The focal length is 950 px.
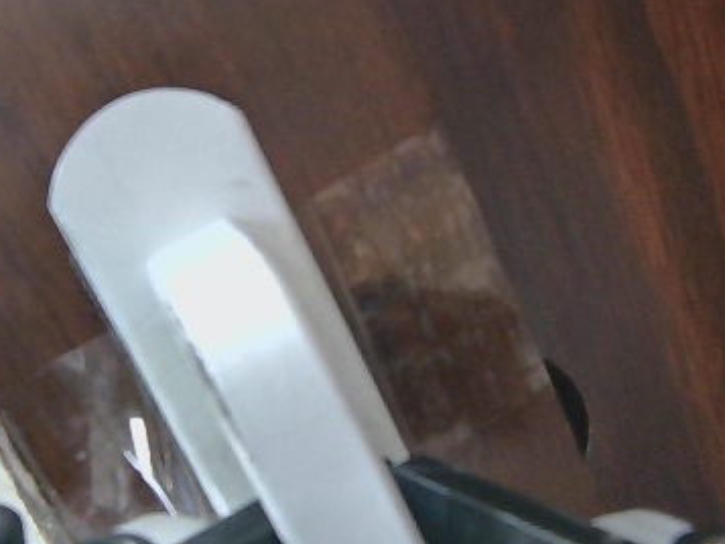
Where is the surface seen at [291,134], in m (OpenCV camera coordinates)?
(-0.014, -0.026, 0.182)

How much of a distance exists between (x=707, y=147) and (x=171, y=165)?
118 millimetres

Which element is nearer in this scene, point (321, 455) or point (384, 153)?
point (321, 455)

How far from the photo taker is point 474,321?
20.1 centimetres

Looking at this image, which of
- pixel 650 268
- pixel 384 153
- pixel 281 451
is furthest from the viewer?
pixel 650 268

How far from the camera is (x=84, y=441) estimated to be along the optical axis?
18.5 centimetres

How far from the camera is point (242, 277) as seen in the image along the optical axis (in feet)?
0.43

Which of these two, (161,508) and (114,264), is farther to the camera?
(161,508)

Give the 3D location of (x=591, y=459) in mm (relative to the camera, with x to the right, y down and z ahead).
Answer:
(50, 41, 216)

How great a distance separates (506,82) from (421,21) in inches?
0.85

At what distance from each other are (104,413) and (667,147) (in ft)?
0.42

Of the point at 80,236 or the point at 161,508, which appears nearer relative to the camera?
the point at 80,236

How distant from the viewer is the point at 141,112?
14.5 centimetres

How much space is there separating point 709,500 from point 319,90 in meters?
0.13

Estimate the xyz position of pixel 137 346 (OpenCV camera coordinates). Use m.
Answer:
(-0.036, 0.012, 0.150)

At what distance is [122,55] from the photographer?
17.0 centimetres

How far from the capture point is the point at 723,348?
217mm

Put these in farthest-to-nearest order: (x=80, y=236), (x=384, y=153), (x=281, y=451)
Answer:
(x=384, y=153) > (x=80, y=236) > (x=281, y=451)

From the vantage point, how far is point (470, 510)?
5.05 inches

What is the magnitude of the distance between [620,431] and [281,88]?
0.352 ft

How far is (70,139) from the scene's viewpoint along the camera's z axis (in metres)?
0.17

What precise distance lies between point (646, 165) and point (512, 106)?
33mm

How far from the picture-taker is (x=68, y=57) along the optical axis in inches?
6.60
